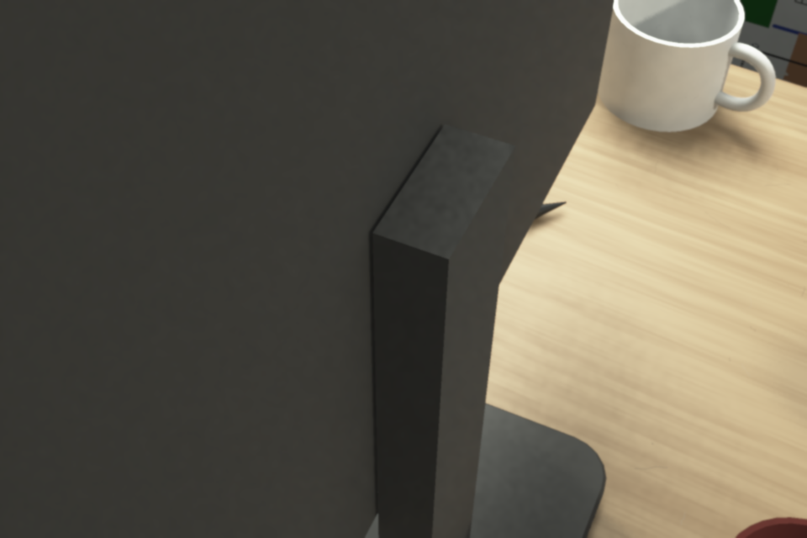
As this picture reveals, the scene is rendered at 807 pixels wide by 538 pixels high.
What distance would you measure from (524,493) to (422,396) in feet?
0.71

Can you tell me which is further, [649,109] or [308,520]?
[649,109]

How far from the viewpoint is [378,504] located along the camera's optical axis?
0.44 metres

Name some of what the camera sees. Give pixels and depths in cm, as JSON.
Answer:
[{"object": "mug", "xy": [674, 71], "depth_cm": 73.4}]

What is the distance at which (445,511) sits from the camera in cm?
45.1

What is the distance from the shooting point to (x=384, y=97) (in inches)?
11.62

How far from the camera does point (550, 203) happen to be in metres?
0.72

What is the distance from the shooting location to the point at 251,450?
11.38 inches

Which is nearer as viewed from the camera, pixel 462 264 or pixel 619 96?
pixel 462 264

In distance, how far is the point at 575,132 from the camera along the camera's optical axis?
1.973ft

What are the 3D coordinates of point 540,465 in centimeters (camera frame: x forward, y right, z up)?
(57.7, 7.4, -10.7)

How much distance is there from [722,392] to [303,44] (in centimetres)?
45.5

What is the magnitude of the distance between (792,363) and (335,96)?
460 millimetres

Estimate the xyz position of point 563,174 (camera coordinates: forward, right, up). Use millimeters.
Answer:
(744, 112, 66)

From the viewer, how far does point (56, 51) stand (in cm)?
15.9

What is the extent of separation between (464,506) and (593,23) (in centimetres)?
25.1

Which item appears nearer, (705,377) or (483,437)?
(483,437)

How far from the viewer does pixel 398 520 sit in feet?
1.46
